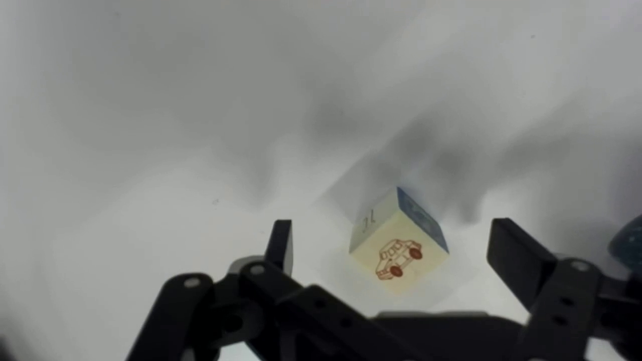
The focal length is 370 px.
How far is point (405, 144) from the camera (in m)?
0.169
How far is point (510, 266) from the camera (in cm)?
14.1
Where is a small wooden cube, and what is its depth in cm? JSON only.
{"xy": [397, 242], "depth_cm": 15.4}
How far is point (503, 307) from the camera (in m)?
0.190
